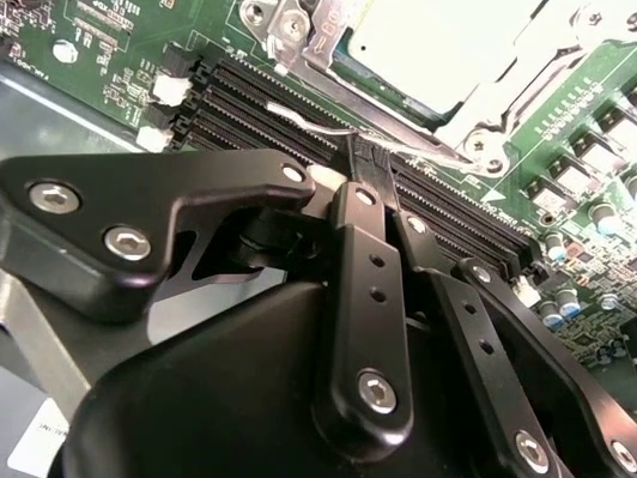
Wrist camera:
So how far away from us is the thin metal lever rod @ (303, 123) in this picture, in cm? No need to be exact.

Around 17 cm.

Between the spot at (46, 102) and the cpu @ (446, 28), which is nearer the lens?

The cpu @ (446, 28) is closest.

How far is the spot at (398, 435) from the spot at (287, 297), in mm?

33 mm or so.

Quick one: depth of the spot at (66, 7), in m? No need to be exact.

I'd estimate 0.16 m.

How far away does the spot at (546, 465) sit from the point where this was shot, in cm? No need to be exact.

Somewhere near 7 cm.

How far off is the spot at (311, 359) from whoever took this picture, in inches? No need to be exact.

I'd say 3 in.

